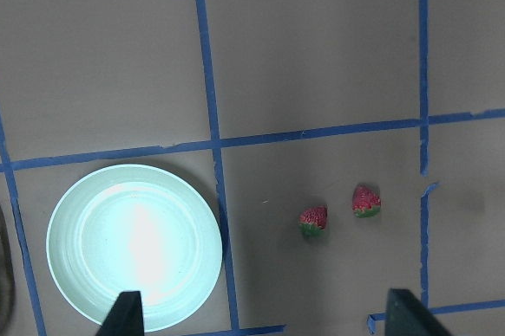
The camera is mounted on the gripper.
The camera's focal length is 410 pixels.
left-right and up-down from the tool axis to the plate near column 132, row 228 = left by 0.14 m and down by 0.05 m
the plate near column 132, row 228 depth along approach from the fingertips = 0.30 m
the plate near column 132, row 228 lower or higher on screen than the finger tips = higher
